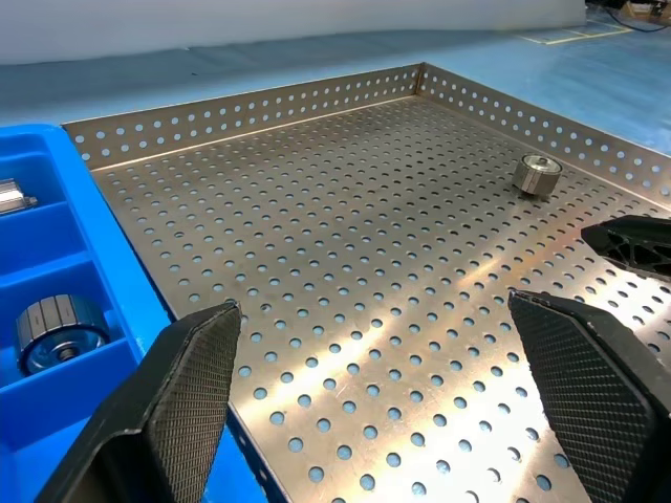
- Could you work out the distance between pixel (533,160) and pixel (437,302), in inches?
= 7.4
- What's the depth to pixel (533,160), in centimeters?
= 36.9
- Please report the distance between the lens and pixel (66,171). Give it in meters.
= 0.231
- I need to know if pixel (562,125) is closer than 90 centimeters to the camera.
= yep
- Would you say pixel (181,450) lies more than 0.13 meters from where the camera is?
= nope
